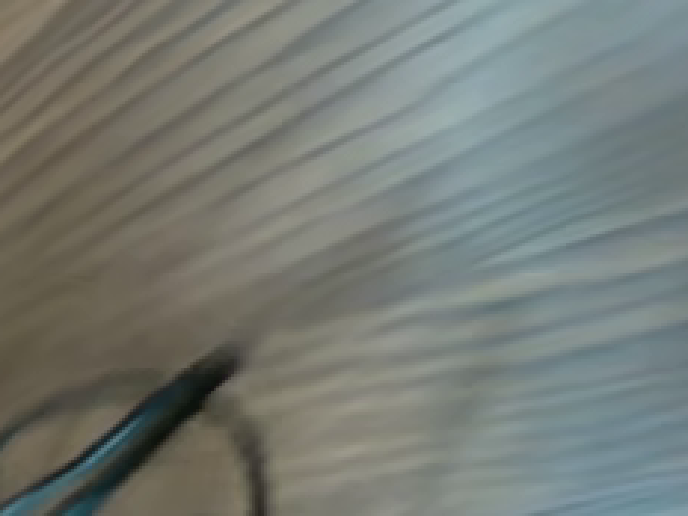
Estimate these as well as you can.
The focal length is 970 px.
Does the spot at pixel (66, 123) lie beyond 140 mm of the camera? yes
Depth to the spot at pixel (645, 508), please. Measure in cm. 26.9 cm
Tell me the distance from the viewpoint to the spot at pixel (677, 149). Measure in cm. 24.0 cm
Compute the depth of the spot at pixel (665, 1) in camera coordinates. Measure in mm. 231 mm
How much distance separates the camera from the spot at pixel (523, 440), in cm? 27.7 cm
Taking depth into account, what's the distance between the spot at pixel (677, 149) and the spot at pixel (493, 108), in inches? 1.8 in
